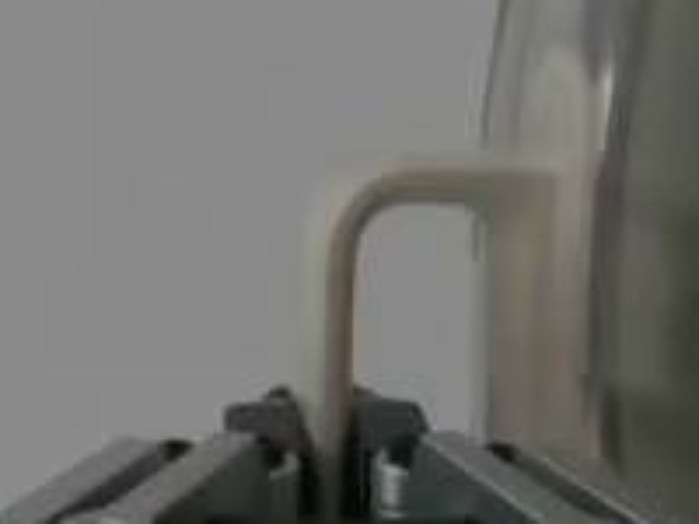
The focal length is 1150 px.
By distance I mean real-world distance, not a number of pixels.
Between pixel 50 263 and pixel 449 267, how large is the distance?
0.19 metres

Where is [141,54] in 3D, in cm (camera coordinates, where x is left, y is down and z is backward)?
(9.9, -9.8, -53.0)

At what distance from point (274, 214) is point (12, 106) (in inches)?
5.24

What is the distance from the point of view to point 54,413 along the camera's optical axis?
0.54 m

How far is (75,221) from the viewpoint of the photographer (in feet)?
1.76

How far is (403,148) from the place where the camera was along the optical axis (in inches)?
21.25

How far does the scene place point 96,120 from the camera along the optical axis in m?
0.53

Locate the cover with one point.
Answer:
(655, 8)

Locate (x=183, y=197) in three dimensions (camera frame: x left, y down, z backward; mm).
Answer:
(79, -31, -539)

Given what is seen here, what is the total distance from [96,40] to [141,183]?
7.1 centimetres

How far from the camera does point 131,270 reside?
0.54 m

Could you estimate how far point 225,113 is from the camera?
0.54 m

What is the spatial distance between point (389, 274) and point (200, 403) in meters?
0.11

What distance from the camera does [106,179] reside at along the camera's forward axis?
53.5 cm

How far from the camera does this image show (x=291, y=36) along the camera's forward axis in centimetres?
53.4
